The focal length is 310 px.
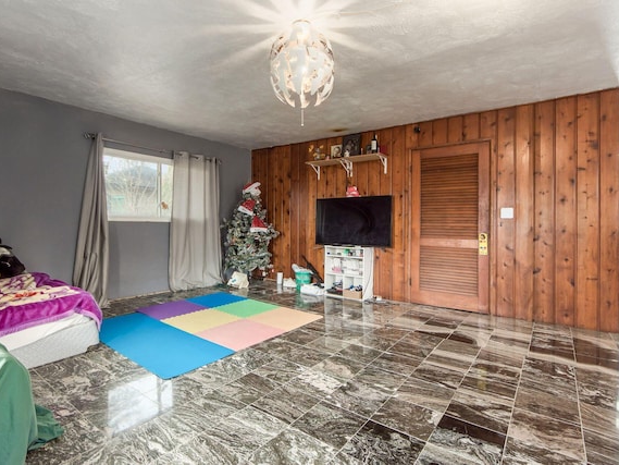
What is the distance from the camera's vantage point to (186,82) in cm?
326

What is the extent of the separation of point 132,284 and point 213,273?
4.19 feet

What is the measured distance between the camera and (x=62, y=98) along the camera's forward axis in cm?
380

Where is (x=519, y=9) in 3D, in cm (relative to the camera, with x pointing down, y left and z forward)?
(-147, -139, 200)

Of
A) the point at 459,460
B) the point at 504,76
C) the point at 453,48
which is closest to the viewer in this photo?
the point at 459,460

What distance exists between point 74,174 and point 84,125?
646mm

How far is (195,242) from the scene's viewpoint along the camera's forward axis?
5.35 meters

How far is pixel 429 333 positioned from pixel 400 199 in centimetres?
203

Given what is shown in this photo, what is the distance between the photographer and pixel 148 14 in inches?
87.5

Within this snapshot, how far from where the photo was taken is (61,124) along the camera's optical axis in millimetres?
3972

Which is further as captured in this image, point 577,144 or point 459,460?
point 577,144

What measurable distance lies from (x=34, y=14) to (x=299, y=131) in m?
3.22

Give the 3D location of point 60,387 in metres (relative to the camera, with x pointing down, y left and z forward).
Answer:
(1.06, 1.70, 2.22)

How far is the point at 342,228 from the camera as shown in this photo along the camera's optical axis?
491cm

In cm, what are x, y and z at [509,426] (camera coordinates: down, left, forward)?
(108, -112, 169)

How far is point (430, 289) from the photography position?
423cm

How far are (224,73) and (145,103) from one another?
146 centimetres

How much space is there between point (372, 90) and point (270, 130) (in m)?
2.02

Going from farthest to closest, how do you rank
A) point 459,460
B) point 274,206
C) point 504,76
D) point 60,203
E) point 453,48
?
point 274,206 → point 60,203 → point 504,76 → point 453,48 → point 459,460

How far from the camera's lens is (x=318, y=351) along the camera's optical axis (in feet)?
9.01

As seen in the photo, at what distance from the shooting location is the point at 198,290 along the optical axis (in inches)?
206

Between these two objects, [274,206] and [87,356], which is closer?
[87,356]

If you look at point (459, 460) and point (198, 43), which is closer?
point (459, 460)
